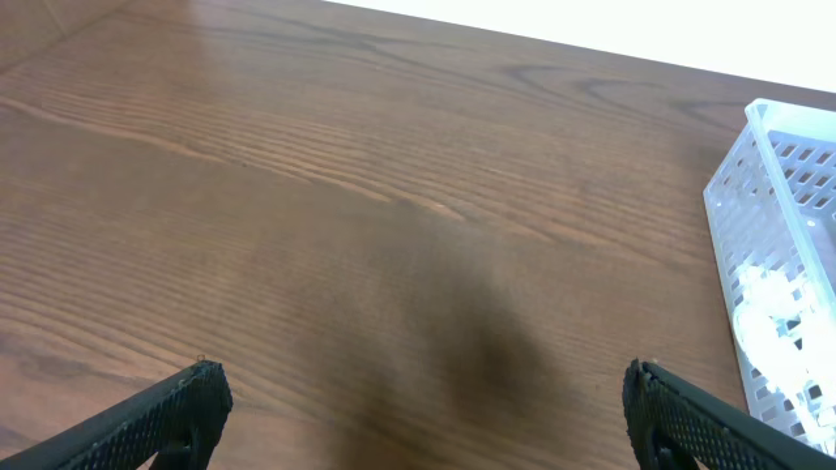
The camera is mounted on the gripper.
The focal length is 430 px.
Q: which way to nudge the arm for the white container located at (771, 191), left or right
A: right
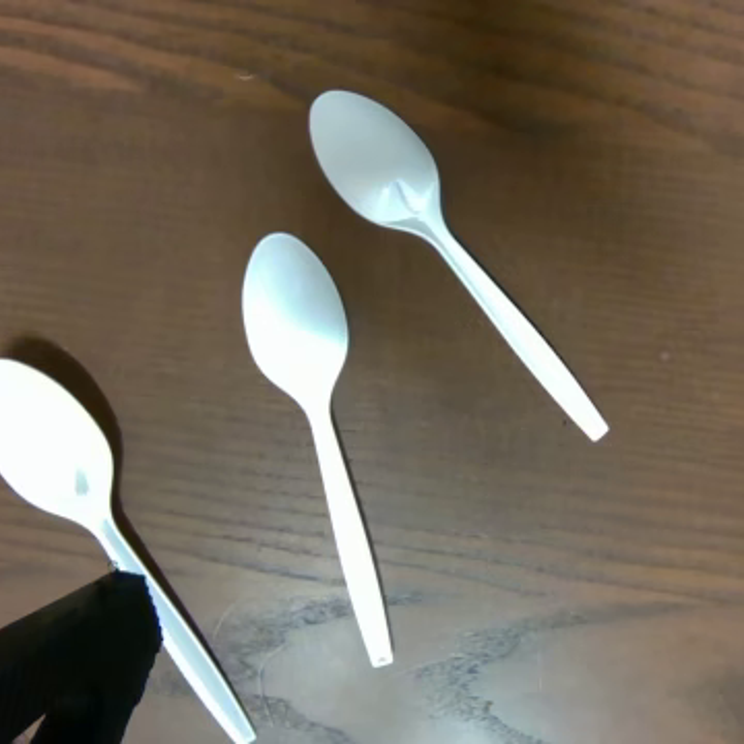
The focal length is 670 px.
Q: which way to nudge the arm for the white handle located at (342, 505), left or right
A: left
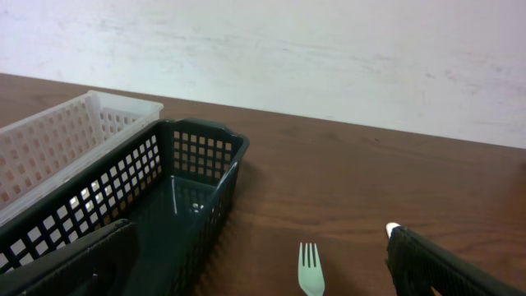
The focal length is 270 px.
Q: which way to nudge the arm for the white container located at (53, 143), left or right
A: left
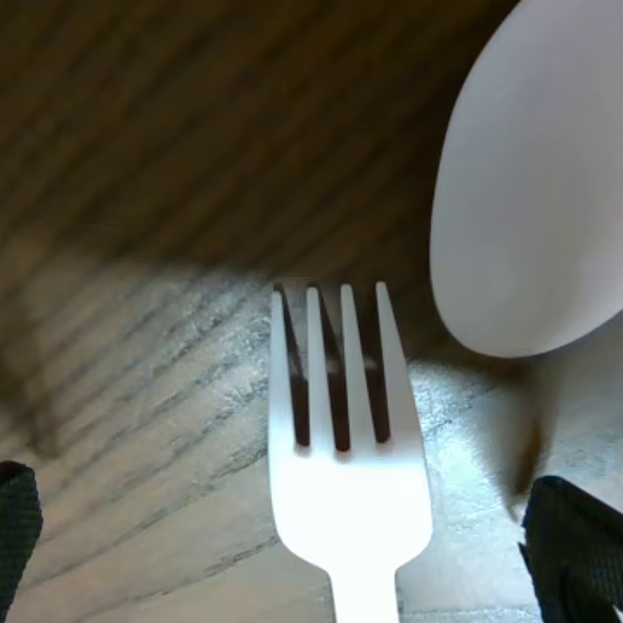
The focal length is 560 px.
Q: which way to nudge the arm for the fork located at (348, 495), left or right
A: right
